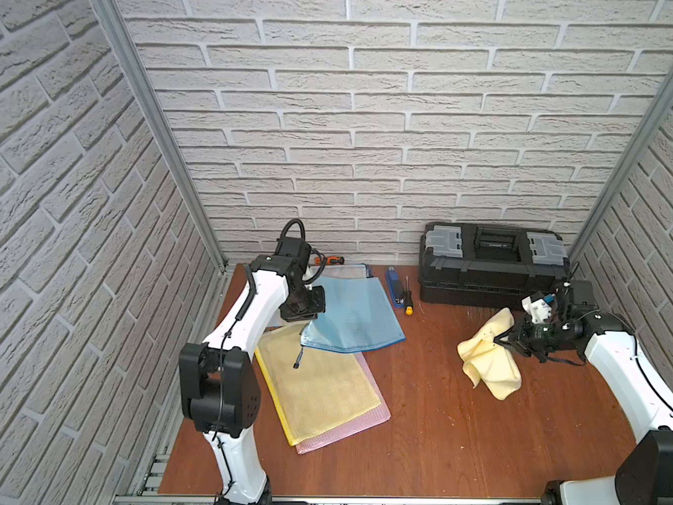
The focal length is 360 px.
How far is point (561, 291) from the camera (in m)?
0.696
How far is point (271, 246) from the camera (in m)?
1.222
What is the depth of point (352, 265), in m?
1.230
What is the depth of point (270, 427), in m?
0.885
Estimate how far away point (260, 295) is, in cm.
59.4
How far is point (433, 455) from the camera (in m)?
0.848
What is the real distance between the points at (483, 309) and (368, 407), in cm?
46.5
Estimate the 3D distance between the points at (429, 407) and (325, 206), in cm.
65.2
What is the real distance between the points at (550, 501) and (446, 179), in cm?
80.9
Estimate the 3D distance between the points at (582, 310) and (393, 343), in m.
0.507
